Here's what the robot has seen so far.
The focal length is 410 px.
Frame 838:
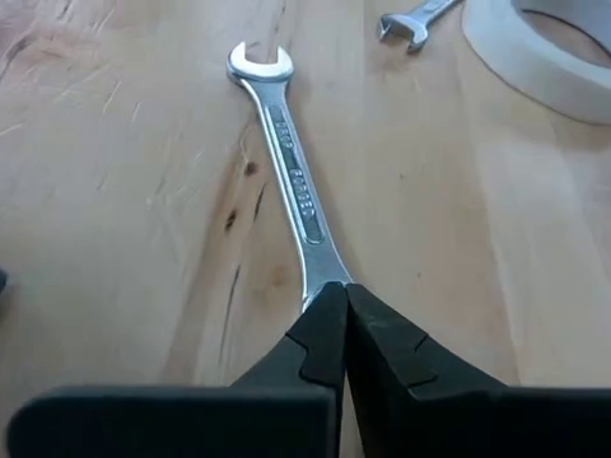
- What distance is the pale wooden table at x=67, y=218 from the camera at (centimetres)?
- 12.1 centimeters
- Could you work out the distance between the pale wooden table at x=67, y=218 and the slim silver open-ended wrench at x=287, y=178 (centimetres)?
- 6.8 centimeters
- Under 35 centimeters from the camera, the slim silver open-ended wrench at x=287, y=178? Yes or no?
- yes
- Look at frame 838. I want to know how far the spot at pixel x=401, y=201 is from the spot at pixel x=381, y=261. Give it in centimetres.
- 2.7 centimeters
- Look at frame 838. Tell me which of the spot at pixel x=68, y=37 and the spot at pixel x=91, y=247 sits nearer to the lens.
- the spot at pixel x=91, y=247
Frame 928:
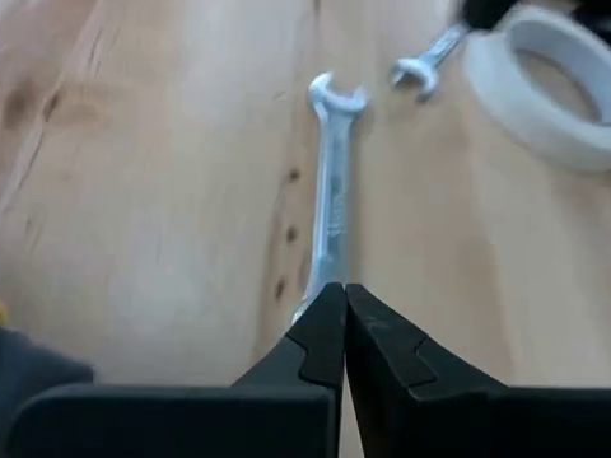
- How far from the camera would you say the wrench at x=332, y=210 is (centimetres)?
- 15.7 centimeters
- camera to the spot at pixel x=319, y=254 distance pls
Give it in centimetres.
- 14.6 centimeters
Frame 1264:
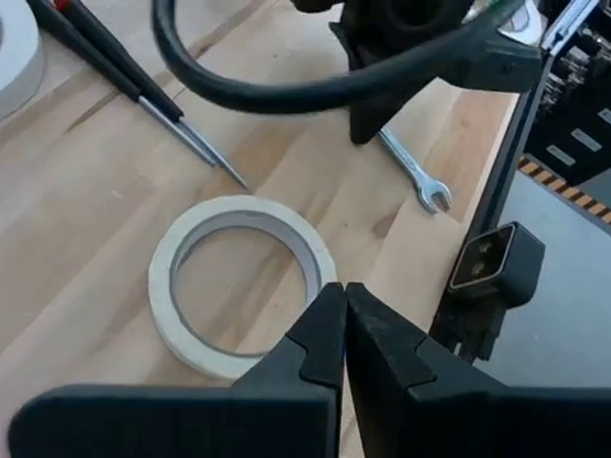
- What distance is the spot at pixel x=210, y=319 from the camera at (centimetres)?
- 22.4 centimeters
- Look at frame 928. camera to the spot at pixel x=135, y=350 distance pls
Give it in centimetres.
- 11.5 centimeters
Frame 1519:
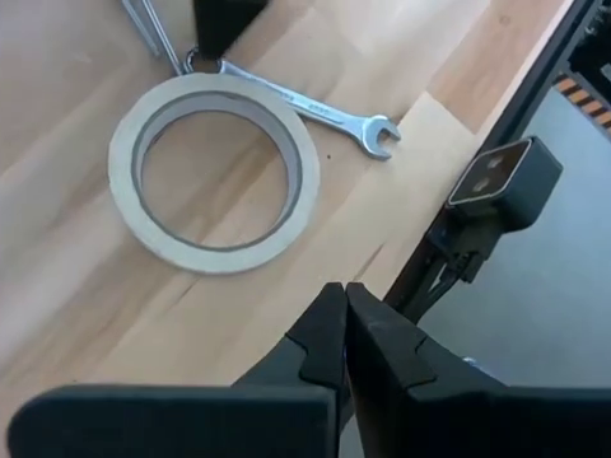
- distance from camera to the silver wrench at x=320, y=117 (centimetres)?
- 23.8 centimeters
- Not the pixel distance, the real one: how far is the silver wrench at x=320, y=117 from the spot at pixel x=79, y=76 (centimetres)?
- 12.6 centimeters
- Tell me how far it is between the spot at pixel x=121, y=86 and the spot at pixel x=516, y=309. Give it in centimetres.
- 126.9 centimeters
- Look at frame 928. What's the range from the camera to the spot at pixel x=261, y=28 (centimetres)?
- 20.2 centimeters
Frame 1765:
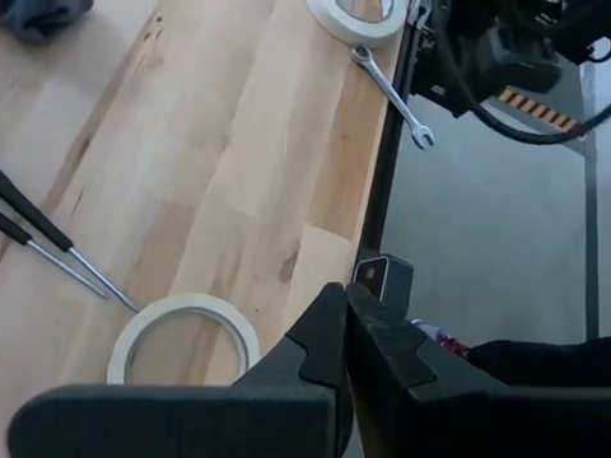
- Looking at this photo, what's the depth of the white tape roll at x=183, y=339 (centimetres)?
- 29.6 centimeters
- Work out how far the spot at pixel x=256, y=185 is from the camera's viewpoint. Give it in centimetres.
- 34.7 centimeters
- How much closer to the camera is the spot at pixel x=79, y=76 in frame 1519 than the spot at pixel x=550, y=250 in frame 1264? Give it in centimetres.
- 123.7 centimeters
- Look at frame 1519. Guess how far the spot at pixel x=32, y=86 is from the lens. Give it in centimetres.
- 20.0 centimeters
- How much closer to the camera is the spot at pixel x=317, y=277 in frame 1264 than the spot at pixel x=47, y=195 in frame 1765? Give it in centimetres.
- 4.7 centimeters
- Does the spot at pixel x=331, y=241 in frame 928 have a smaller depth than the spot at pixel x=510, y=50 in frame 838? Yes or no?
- yes
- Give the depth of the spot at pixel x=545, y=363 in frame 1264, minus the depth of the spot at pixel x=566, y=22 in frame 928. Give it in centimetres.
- 98.4 centimeters
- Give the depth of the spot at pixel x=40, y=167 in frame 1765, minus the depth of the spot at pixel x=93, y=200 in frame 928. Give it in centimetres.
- 15.4 centimeters
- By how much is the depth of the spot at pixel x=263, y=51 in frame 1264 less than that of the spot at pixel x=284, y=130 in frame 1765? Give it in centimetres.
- 5.9 centimeters
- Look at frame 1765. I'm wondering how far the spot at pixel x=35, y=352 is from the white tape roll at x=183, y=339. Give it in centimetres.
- 9.2 centimeters
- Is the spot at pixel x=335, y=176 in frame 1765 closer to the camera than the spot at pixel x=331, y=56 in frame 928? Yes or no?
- no
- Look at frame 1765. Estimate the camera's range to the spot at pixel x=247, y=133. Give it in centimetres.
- 35.6 centimeters
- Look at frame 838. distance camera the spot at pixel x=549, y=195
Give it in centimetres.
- 16.4 centimeters
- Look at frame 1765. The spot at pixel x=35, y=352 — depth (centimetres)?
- 26.0 centimeters
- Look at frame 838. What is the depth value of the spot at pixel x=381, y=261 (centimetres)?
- 13.4 centimeters
